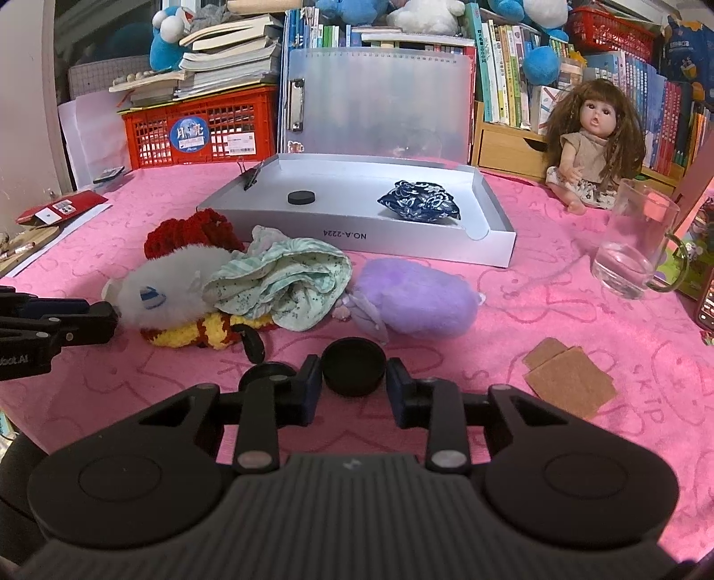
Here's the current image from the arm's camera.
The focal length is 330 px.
Q1. In terms of depth, which comes first from the camera: point x=476, y=255 or the blue patterned pouch seen at x=419, y=200? Answer in JSON.
A1. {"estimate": "point x=476, y=255"}

Q2. Which sits further from the lens, the doll seen at x=589, y=147 or the white shallow box seen at x=357, y=231? Answer in JSON.
A2. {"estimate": "doll"}

Q3. How far is point x=356, y=314 from the blue patterned pouch seen at x=419, y=200 in millimetres? No need to be exact. Answer in JSON.
A3. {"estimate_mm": 168}

Q4. Distance of point x=390, y=47 from the lens in millimetres? No need to be exact. Answer in JSON.
A4. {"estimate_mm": 462}

